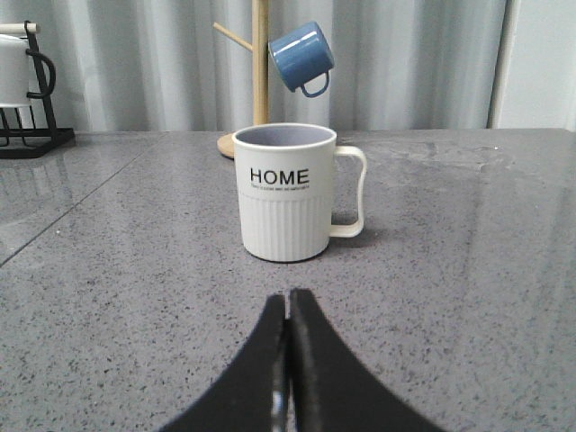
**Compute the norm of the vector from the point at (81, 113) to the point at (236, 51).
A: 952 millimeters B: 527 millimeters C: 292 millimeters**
C

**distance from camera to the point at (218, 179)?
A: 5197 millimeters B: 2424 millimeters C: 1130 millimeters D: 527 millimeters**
D

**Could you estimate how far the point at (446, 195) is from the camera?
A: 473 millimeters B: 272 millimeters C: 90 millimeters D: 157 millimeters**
A

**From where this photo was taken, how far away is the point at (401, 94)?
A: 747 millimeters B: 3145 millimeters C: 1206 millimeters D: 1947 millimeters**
A

